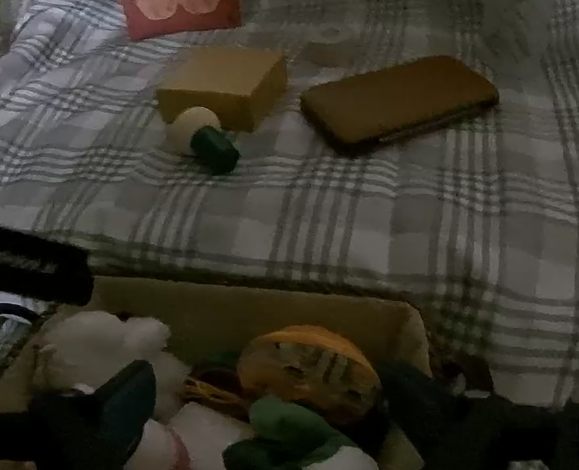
Query: Is the basket seen at (263, 303) less than 10 centimetres out from the lens? Return a boolean.
Result: False
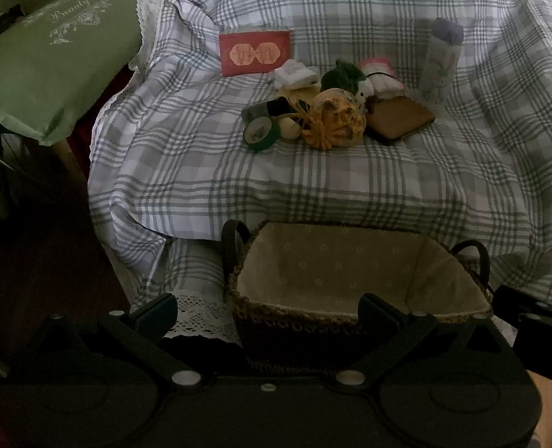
Query: Is the white folded cloth seen at (297, 75) less than 70 centimetres out from the lens? Return a boolean.
Result: True
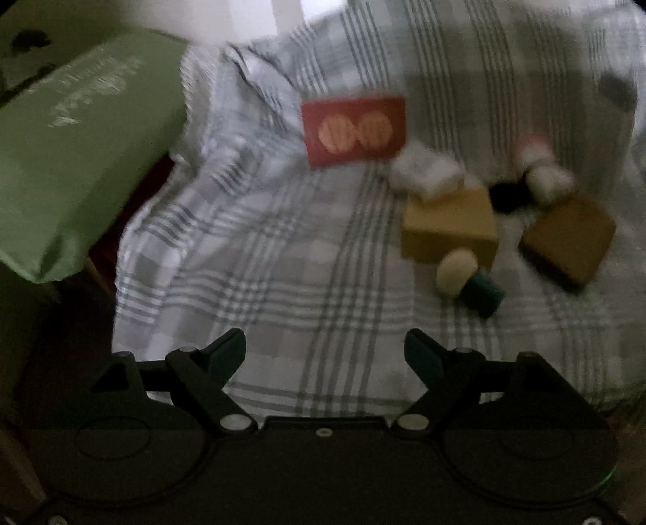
Query: Is the red card seen at (353, 129) less than 51 centimetres out from the lens? Return a boolean.
Result: True
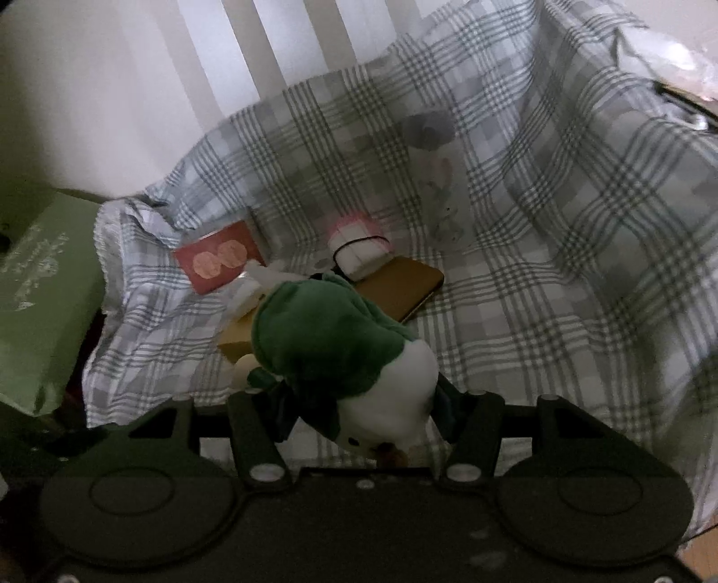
Query: Is the green-and-white plush toy seen at (341, 359) less than 4.4 centimetres out from the lens? Return a boolean.
Result: False
